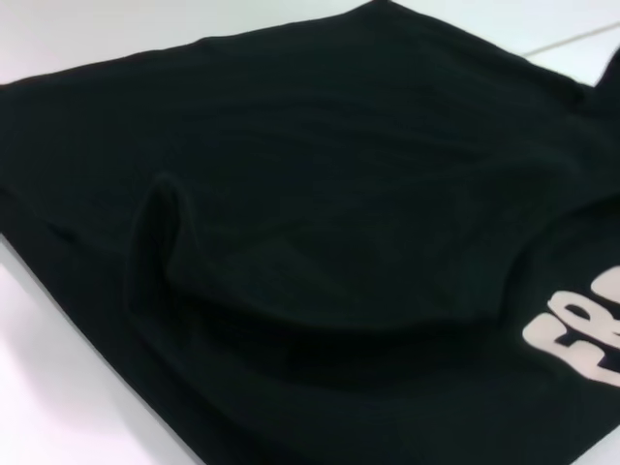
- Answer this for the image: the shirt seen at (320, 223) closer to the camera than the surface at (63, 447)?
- no
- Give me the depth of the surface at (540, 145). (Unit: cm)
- 43.8 cm
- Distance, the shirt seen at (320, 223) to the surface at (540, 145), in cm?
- 19.8 cm
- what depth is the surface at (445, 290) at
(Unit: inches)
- 12.2 in
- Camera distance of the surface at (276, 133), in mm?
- 423 mm
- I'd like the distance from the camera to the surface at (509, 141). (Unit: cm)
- 44.1 cm
